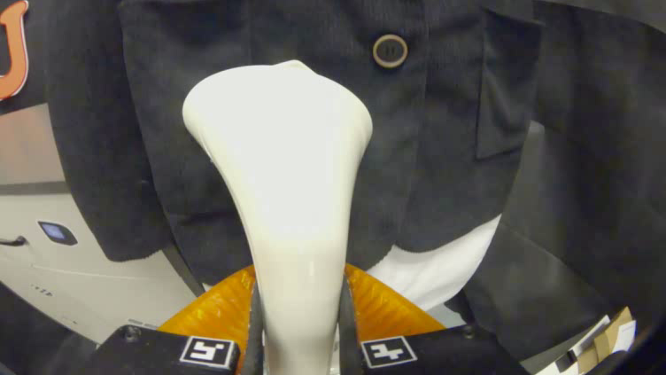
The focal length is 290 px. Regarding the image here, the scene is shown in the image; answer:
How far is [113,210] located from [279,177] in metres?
0.13

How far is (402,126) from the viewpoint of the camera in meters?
0.18

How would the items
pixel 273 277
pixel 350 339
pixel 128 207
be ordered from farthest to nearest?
1. pixel 128 207
2. pixel 273 277
3. pixel 350 339

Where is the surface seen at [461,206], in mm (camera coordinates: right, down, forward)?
(118, 23, 243)

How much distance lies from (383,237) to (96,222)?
20.8 cm

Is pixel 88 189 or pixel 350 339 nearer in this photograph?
pixel 350 339

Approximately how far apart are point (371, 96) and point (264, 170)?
0.09 m

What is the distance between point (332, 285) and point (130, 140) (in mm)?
143

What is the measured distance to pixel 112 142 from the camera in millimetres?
129

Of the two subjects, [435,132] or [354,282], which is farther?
[435,132]

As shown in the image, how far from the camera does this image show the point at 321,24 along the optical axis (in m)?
0.13

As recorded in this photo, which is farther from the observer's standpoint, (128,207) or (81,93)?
(128,207)

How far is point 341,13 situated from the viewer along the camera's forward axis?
126 mm

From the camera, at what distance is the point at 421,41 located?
14.8cm

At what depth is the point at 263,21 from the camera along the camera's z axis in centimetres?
12.0

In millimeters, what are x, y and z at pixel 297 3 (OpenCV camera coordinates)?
(-16, -108, 117)

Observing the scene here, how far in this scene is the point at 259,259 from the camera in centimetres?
11.9

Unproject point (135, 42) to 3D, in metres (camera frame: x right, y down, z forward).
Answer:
(-0.100, -0.082, 0.100)

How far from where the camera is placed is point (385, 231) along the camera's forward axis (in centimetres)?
21.2

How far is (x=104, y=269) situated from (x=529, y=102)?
0.48 metres

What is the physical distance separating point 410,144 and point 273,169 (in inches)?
4.17

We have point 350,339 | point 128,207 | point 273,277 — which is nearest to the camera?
point 350,339

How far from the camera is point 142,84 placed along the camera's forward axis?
0.372ft
